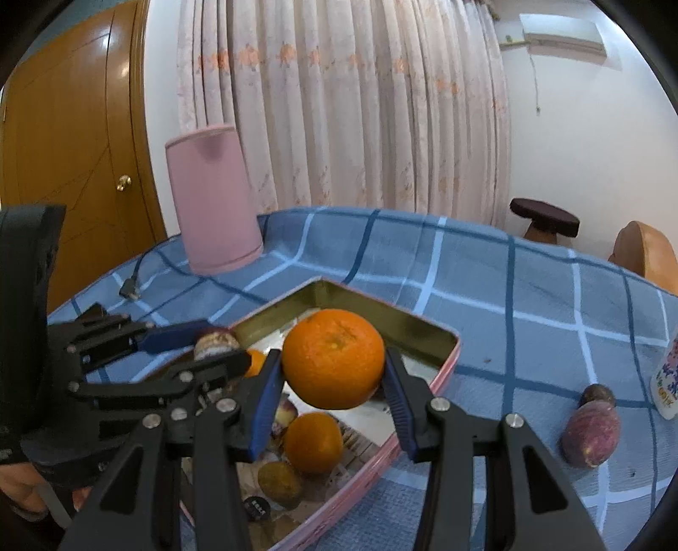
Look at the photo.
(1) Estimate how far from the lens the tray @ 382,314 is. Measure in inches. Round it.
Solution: About 8 inches.
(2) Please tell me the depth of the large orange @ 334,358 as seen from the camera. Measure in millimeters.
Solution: About 96 millimeters.
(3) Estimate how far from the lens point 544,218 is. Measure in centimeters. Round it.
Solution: About 131 centimeters.
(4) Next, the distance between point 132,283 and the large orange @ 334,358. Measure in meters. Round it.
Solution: About 0.41 meters.
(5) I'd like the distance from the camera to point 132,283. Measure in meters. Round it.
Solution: About 0.34 meters.
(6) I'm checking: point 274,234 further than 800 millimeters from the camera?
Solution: No.
